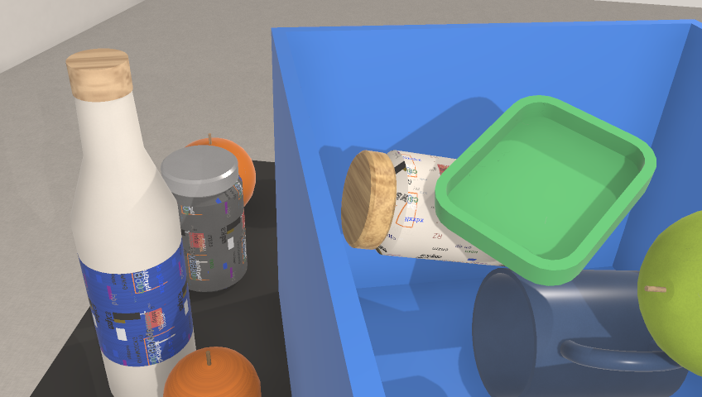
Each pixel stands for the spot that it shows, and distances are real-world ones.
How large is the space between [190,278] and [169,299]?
0.121 meters

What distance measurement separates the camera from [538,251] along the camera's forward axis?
1.087 ft

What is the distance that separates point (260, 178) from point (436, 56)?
297 millimetres

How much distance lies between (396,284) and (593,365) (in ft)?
0.746

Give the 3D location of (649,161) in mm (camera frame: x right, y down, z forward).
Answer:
(157, -19, 345)

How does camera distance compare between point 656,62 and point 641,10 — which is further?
point 641,10

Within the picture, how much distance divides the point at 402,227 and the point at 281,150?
0.087 metres

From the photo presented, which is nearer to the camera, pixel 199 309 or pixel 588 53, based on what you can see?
pixel 588 53

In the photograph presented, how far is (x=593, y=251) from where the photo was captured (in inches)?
12.72

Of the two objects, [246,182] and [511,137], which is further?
[246,182]

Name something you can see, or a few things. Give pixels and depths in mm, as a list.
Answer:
- mug (561, 335): 355 mm
- jar (209, 215): 484 mm

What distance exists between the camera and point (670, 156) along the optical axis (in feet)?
1.602

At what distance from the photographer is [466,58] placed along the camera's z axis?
442mm

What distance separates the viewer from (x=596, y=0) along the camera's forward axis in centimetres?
463.5

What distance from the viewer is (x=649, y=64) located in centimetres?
47.0

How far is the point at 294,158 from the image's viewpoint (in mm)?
306

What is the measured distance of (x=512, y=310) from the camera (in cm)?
43.1

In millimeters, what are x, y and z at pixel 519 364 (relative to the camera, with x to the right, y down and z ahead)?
(109, 107, 424)
